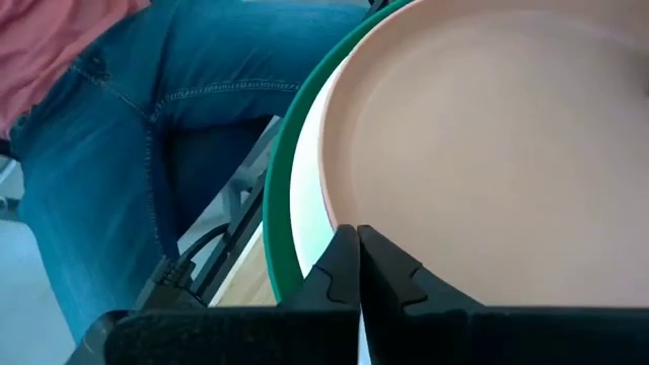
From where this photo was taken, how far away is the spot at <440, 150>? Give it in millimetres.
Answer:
162 mm
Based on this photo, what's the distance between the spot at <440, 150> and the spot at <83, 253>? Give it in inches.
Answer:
20.1 in
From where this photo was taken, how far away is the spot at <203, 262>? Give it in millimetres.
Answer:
232 mm
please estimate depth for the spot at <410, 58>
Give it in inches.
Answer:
7.1 in
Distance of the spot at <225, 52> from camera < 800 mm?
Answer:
yes
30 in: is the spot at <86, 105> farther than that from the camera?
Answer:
no
